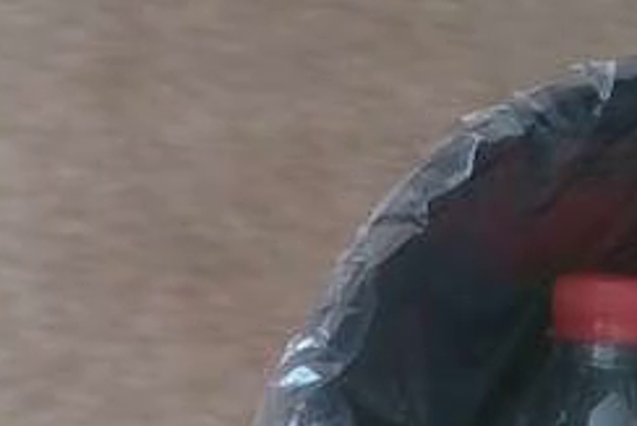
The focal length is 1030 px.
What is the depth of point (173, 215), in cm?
51.7
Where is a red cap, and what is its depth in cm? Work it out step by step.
Position in the image: (596, 307)
Edges: (605, 340), (610, 275)
Span in pixels = sqrt((610 - 605)^2 + (340 - 275)^2) = 65 px
True span ≈ 1.5 cm
Distance from the camera = focal length * true span / span in pixels = 1030 * 1.5 / 65 = 23.8 cm
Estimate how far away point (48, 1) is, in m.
0.562
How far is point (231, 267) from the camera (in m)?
0.510
